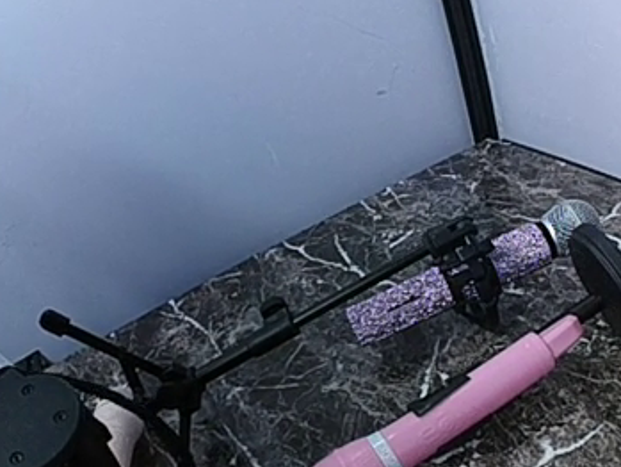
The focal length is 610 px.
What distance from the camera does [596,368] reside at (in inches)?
17.25

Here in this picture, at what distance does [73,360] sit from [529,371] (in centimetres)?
53.7

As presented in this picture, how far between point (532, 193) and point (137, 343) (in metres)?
0.501

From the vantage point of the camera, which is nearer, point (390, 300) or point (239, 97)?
point (390, 300)

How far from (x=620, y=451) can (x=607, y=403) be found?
47mm

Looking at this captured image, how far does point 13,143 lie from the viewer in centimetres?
65.7

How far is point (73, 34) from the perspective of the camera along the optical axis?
650mm

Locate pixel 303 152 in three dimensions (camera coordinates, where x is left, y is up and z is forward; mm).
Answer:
(10, 109, 821)

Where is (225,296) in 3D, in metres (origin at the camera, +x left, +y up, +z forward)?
(0.101, -0.074, 0.712)

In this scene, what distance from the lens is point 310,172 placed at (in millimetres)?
833

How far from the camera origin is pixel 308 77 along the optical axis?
2.594 ft

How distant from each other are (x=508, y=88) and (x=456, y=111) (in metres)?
0.093

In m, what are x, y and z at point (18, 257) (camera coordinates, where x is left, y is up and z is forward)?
(0.361, -0.022, 0.697)

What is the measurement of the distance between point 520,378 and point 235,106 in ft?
1.666

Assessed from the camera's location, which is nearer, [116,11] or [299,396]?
[299,396]

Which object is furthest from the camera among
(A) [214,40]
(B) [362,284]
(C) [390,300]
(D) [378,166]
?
(D) [378,166]

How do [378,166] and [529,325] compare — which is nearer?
[529,325]

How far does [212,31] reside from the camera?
0.719 meters

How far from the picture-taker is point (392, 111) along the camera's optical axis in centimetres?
85.9

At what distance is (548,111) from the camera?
0.773m

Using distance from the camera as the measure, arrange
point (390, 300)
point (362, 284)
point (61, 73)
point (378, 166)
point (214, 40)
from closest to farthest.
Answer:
point (362, 284), point (390, 300), point (61, 73), point (214, 40), point (378, 166)

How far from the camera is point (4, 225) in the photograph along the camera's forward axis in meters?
0.678

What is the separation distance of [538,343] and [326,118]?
0.495m
